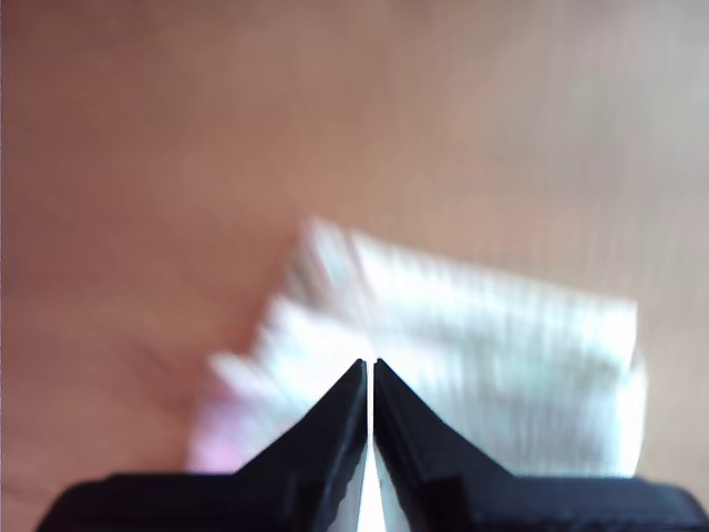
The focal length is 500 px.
Between the spot at pixel 125,401 and the spot at pixel 686,224, which is further from where the shot was taken? -> the spot at pixel 125,401
depth from camera for the spot at pixel 28,159 -> roughly 19.8 centimeters
For this image, determine the depth of the spot at pixel 300,329. -> roughly 18.7 centimeters
Could you estimate how far the spot at pixel 74,389 is from the camera? -> roughly 19.9 centimeters
